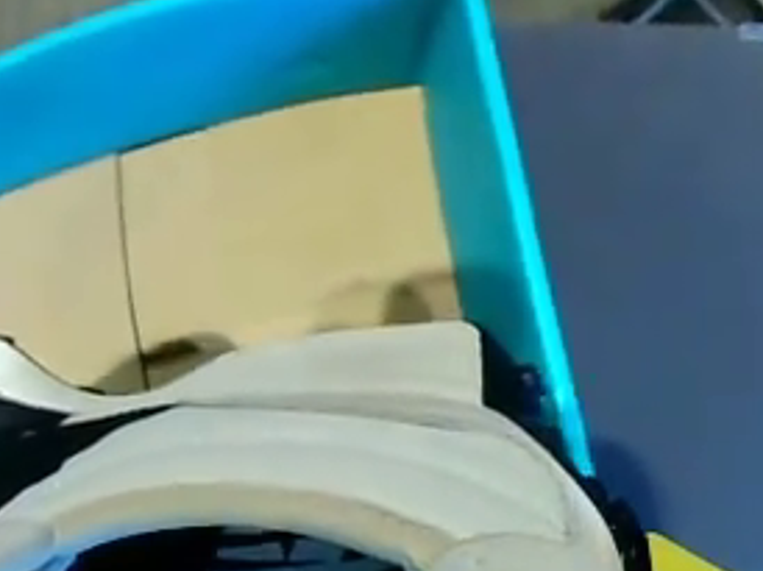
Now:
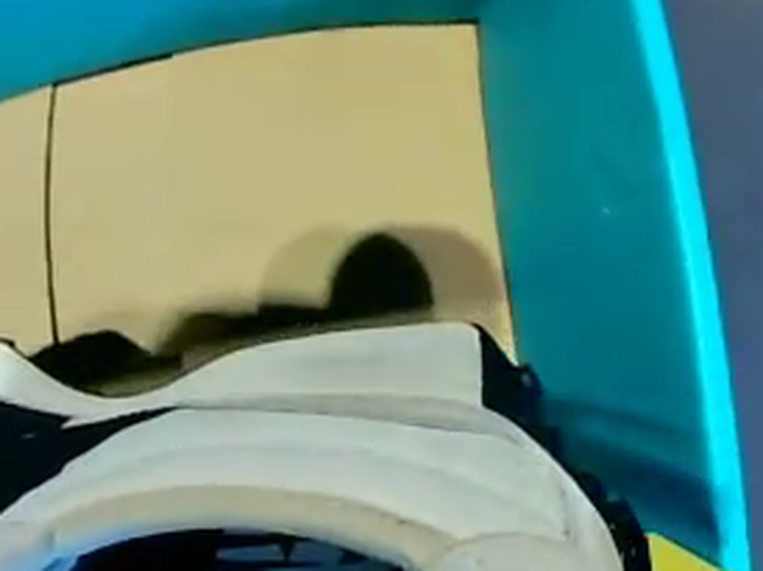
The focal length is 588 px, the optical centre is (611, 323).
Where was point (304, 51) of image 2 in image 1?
[301, 121]
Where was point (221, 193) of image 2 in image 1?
[252, 226]
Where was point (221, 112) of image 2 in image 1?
[246, 170]
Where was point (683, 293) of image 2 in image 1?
[521, 261]
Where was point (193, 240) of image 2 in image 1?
[235, 260]
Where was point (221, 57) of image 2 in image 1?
[241, 130]
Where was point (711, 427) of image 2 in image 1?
[544, 339]
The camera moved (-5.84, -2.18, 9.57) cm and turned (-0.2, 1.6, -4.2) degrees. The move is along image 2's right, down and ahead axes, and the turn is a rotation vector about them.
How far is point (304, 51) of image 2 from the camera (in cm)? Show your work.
Match in image 1: (301, 121)
Lens distortion: too large to triangulate
Depth ~ 21.2 cm
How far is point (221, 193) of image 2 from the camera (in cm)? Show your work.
Match in image 1: (252, 226)
Lens distortion: too large to triangulate
Depth ~ 19.9 cm
